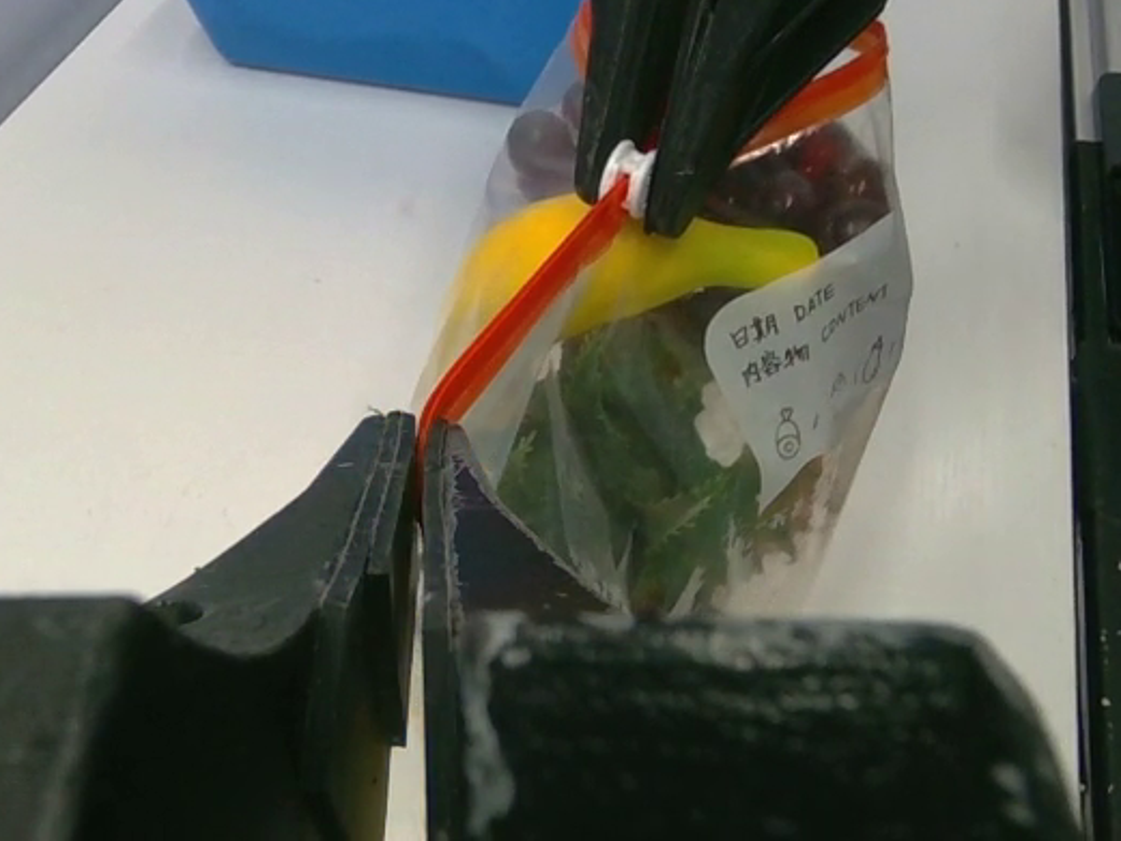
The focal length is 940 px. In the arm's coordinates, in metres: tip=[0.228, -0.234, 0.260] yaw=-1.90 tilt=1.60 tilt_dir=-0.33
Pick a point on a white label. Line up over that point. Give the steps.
White label: at (807, 336)
Where the gripper would land: (559, 829)
Gap right in the image ≈ 0.082 m
Gap up in the image ≈ 0.067 m
Image right, in the arm's axes = (cos(yaw), sin(yaw)) = (cos(-1.90), sin(-1.90)) = (-0.323, -0.946)
Image up, in the arm's axes = (-sin(yaw), cos(yaw)) = (0.946, -0.323)
Move = gap right × image right + gap up × image up = 0.082 × (-0.323, -0.946) + 0.067 × (0.946, -0.323) = (0.037, -0.099) m
Target = tip + move = (0.228, -0.234) + (0.037, -0.099) = (0.265, -0.333) m
Length of the move = √(0.037² + (-0.099)²) = 0.106 m
Lined up to begin with (within 0.02 m)? 0.106 ≥ 0.02, so no
